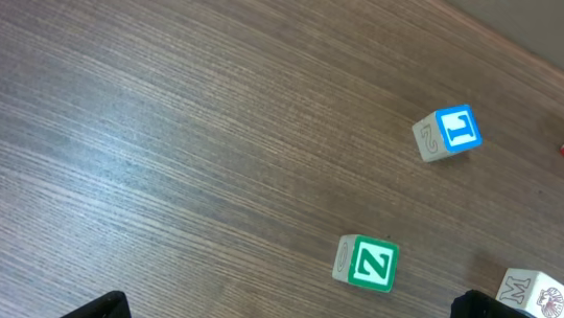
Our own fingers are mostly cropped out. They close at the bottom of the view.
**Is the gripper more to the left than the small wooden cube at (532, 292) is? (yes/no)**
Yes

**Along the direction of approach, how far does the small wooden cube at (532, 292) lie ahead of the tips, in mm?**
105 millimetres

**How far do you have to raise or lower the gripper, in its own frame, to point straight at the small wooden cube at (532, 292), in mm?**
Down 92 millimetres

